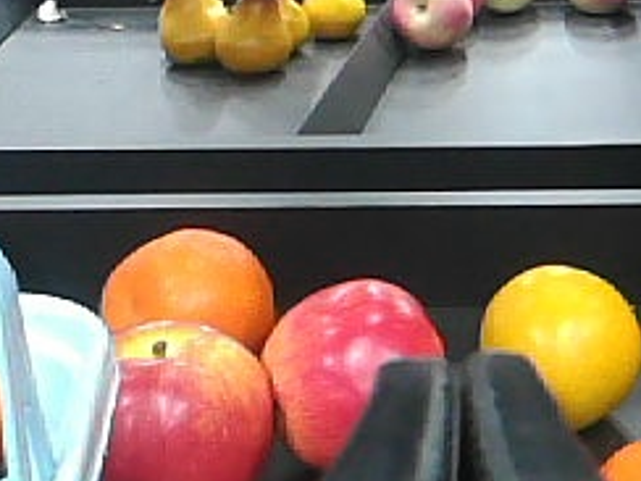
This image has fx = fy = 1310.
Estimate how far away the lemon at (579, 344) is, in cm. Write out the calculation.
Real span ≈ 7.9 cm
Edges: (510, 282), (629, 389)
Span in the image = √((629 - 510)² + (389 - 282)²) = 160 px
Distance = focal length × real span / span in the image = 1310 × 7.9 / 160 = 64.7 cm
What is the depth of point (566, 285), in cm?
65.8
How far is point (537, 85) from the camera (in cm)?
124.4
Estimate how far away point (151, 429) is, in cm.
55.8
